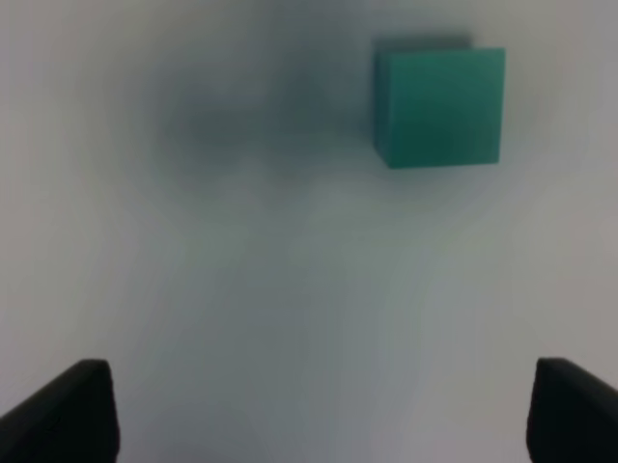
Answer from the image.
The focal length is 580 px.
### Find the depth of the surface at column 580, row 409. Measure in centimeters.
about 10.3 centimeters

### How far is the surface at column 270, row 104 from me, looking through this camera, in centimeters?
about 24.9 centimeters

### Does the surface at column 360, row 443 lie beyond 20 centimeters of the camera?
yep

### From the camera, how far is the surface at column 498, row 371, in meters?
about 0.291 meters

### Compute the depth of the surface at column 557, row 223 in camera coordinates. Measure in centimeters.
about 27.3 centimeters

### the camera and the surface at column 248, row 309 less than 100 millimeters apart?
nope

